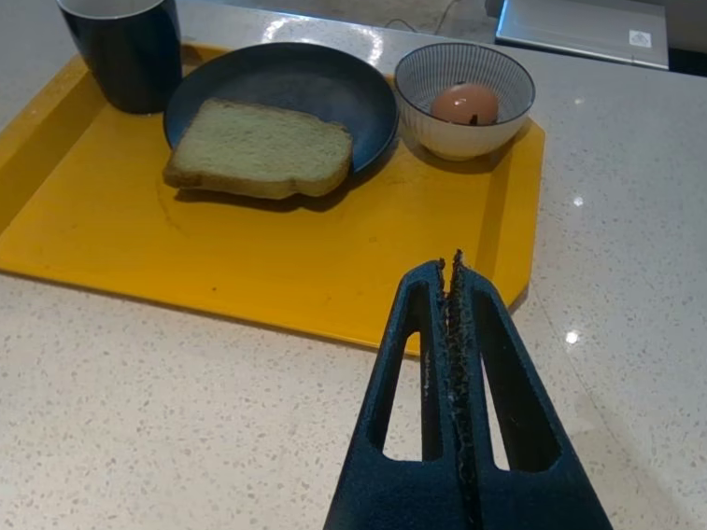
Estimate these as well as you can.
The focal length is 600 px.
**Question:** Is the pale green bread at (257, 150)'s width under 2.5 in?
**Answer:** No

